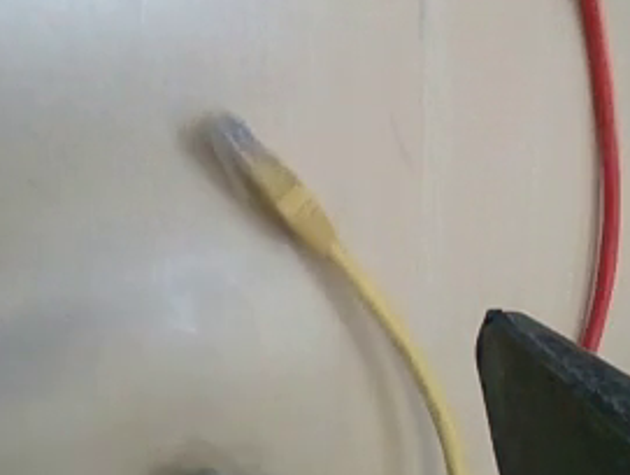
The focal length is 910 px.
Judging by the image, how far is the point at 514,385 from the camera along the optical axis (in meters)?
0.13

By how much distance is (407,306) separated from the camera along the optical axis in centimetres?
26.6

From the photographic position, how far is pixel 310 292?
0.786 ft

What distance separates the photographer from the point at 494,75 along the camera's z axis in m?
0.28

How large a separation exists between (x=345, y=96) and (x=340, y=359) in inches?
2.80

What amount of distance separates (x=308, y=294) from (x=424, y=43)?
7.8 centimetres

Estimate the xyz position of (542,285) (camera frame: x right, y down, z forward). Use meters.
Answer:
(0.076, 0.016, 0.309)

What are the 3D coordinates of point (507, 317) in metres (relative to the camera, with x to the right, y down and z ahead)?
(0.029, 0.012, 0.141)

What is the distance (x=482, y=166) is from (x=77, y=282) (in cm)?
13.6

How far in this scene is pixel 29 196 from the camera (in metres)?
0.18

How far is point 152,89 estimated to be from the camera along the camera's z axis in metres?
0.20

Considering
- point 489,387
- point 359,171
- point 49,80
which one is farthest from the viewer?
point 359,171

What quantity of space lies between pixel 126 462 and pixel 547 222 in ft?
0.54

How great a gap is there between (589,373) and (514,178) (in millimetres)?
184

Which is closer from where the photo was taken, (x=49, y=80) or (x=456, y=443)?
(x=49, y=80)

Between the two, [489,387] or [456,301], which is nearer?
[489,387]

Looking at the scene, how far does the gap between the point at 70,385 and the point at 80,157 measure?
0.163 feet

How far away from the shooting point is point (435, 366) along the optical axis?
0.910 feet

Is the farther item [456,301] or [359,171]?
[456,301]

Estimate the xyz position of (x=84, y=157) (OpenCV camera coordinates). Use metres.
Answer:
(-0.049, -0.017, 0.191)

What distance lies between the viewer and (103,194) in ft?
0.64

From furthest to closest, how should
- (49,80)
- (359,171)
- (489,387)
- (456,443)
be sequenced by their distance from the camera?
(456,443)
(359,171)
(49,80)
(489,387)

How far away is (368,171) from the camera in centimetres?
24.8
